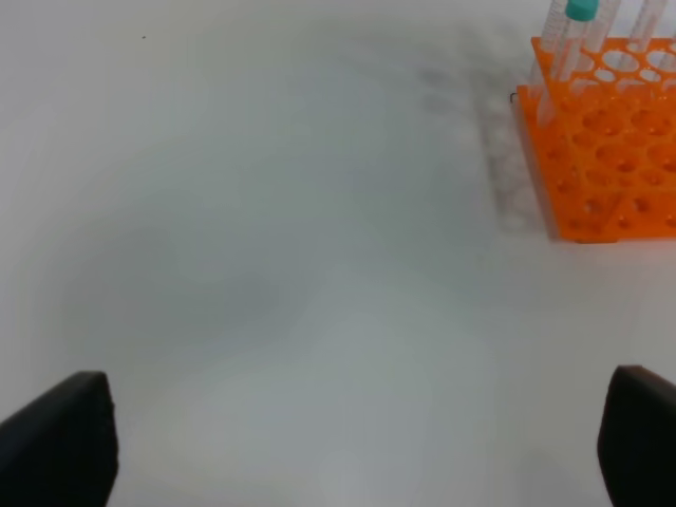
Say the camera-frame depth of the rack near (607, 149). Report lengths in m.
0.480 m

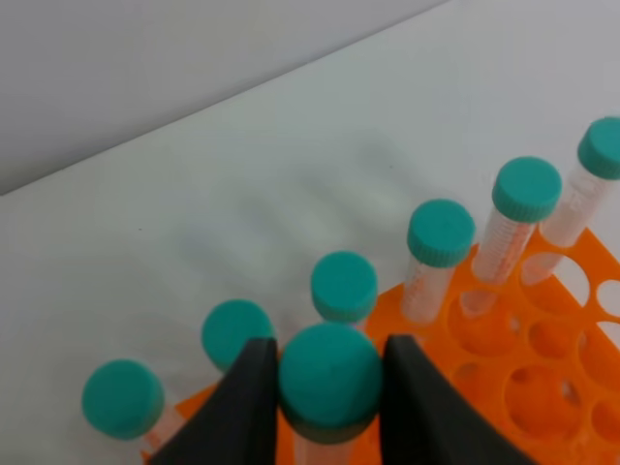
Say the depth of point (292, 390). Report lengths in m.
0.107 m

